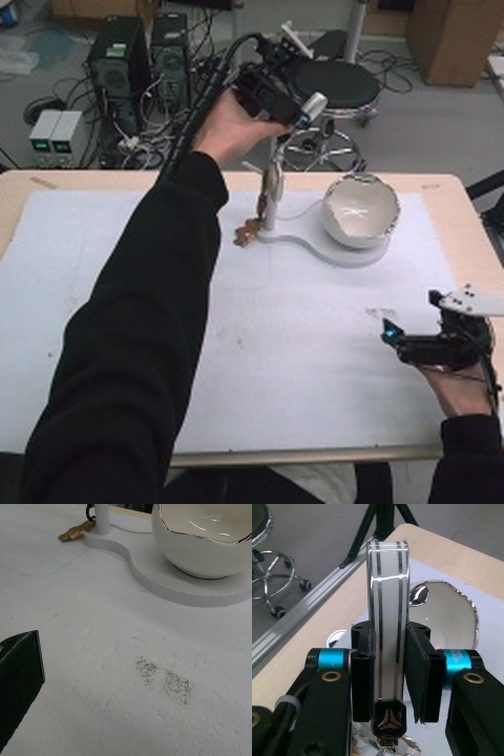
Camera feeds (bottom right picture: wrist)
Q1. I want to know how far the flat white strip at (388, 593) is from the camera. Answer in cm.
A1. 9.3 centimetres

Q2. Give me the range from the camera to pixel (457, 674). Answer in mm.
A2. 75 millimetres

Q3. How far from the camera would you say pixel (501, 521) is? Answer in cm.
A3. 150.1 centimetres

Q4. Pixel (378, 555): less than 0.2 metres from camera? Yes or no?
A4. yes

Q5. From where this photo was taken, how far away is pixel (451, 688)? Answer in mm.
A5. 80 millimetres

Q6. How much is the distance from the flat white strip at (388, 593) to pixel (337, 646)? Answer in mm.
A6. 306 millimetres

